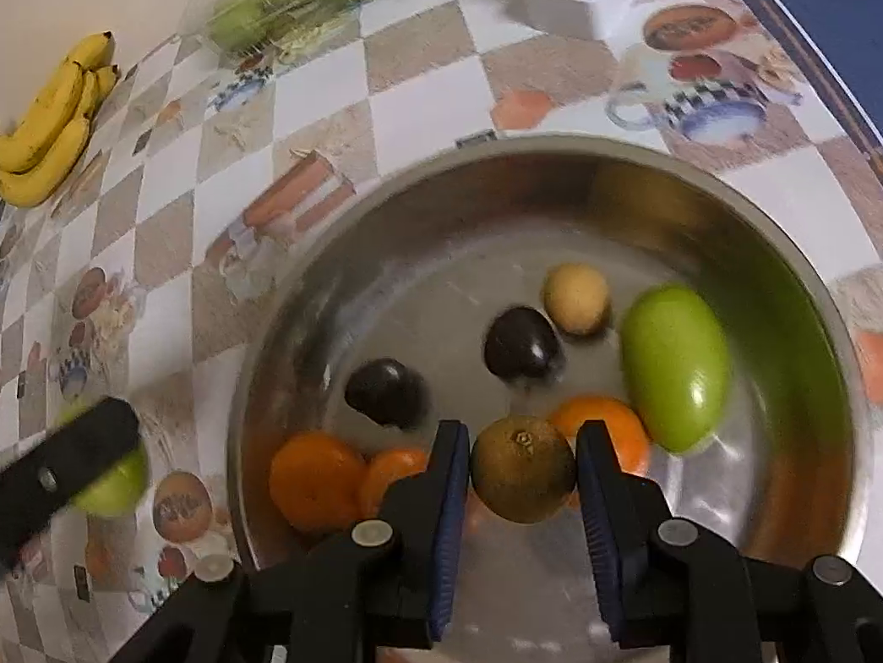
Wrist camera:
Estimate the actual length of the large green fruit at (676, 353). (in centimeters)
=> 5.0 cm
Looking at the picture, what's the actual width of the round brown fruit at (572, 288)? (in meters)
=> 0.023 m
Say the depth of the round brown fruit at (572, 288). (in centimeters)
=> 18.0 cm
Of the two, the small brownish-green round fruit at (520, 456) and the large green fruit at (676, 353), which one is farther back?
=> The large green fruit
